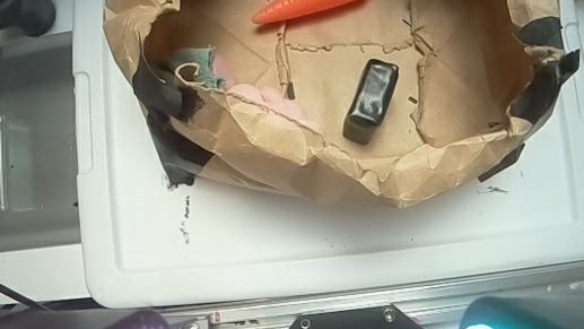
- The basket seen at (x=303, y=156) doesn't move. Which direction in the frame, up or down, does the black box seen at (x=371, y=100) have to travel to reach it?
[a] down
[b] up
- a
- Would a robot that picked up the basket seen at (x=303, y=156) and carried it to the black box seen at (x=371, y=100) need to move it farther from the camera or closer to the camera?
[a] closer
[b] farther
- b
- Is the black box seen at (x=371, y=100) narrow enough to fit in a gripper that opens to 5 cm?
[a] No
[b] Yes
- b
